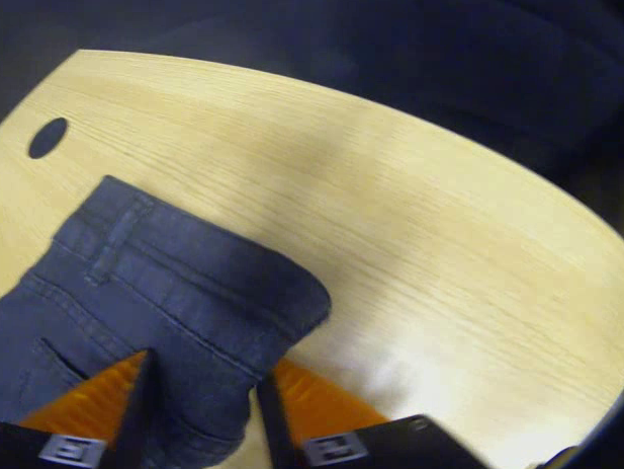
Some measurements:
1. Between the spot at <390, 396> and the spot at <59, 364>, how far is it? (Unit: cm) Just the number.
18.2
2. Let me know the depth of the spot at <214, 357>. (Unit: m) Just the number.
0.137
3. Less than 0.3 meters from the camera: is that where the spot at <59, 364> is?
Yep
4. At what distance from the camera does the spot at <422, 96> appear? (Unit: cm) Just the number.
74.0
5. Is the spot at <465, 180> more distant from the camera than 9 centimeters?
Yep
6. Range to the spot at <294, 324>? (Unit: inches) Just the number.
5.9
